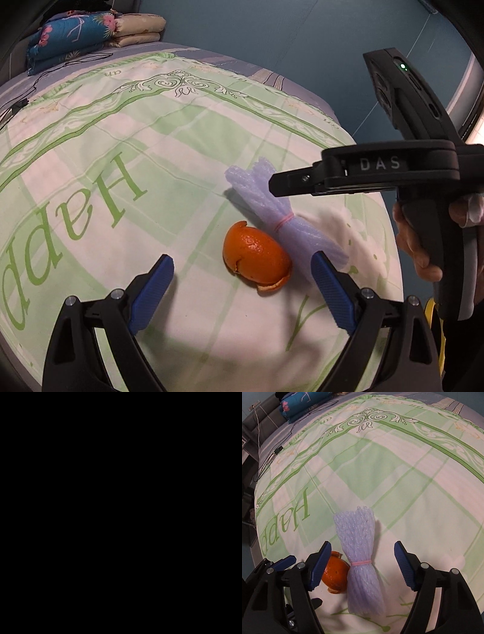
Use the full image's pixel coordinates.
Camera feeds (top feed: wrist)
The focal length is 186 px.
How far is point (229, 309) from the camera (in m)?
0.129
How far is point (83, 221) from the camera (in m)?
0.124
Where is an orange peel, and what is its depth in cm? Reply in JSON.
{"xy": [257, 257], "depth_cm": 13.8}
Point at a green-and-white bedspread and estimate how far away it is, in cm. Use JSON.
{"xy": [121, 135], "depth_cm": 20.7}
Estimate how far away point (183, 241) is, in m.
0.152
